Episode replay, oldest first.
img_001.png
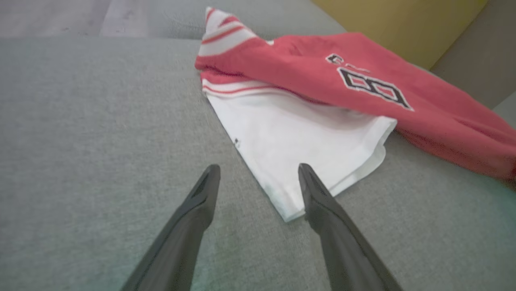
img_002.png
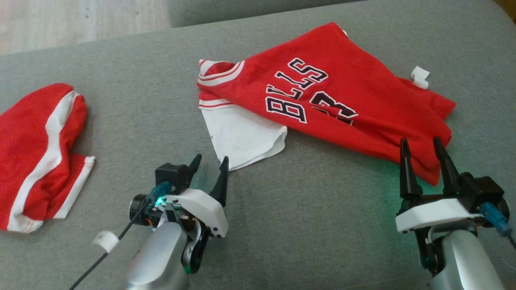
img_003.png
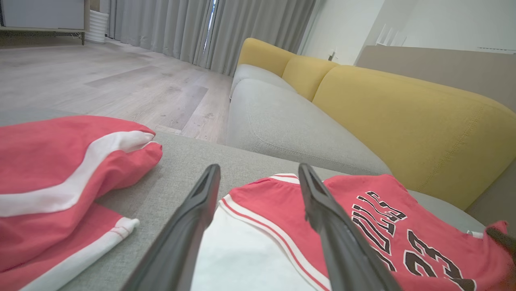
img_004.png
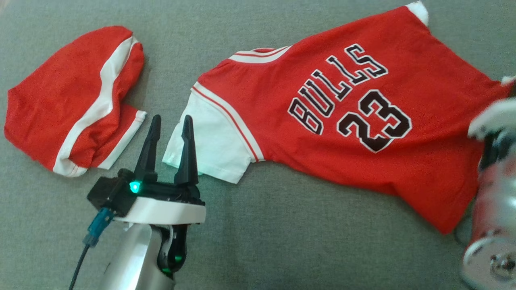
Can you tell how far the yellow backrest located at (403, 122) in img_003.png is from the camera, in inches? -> The distance from the camera to the yellow backrest located at (403, 122) in img_003.png is 29.9 inches.
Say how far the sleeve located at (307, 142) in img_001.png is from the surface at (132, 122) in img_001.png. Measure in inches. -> distance from the sleeve located at (307, 142) in img_001.png to the surface at (132, 122) in img_001.png is roughly 5.2 inches
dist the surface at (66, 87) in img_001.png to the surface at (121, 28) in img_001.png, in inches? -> The distance from the surface at (66, 87) in img_001.png to the surface at (121, 28) in img_001.png is 44.5 inches.
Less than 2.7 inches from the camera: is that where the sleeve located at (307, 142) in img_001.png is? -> no
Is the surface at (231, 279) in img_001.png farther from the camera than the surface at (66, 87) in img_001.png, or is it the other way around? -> Comparing the surface at (66, 87) in img_001.png and the surface at (231, 279) in img_001.png, the more distant object is the surface at (66, 87) in img_001.png.
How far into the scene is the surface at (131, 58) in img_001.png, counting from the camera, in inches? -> The camera's distance to the surface at (131, 58) in img_001.png comes out to 7.7 inches.
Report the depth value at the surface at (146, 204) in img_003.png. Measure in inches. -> The surface at (146, 204) in img_003.png appears at a camera distance of 7.4 inches.
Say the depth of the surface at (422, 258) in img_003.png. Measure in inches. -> The camera is separated from the surface at (422, 258) in img_003.png by 9.3 inches.
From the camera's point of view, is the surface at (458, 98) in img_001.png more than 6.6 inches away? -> yes
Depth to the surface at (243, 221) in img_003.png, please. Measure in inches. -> By my estimate, the surface at (243, 221) in img_003.png is 8.1 inches from the camera.
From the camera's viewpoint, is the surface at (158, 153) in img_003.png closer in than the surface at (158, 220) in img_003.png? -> no
